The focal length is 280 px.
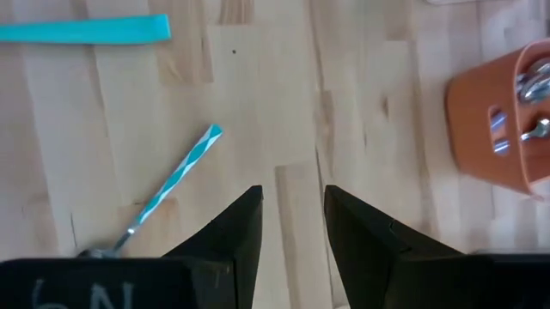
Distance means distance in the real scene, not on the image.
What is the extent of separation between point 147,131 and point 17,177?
3.72 inches

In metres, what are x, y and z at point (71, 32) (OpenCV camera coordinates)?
(-0.145, -0.087, 0.199)

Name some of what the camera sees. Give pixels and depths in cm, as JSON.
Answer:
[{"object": "plain teal handle", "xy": [86, 31], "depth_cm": 20.1}, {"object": "teal-and-white striped handle", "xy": [172, 186], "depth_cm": 22.7}]

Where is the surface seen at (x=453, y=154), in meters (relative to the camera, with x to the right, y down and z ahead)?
(0.206, 0.002, 0.317)

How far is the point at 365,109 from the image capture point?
28.2 centimetres

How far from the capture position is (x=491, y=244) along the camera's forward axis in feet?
1.120

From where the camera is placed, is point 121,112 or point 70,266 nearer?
point 70,266

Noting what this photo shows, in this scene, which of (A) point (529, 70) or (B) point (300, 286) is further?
(A) point (529, 70)

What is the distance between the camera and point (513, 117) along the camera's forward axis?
236 millimetres

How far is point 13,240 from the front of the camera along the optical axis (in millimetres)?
203

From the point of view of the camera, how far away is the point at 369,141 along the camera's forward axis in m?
0.285

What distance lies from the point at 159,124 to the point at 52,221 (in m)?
0.107

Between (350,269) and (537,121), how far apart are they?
1.326 ft

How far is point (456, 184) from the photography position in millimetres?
321

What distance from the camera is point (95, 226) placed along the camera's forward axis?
21.7 centimetres

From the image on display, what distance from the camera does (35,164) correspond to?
0.204 meters

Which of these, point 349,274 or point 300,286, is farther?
point 300,286

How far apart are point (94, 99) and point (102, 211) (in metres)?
0.087
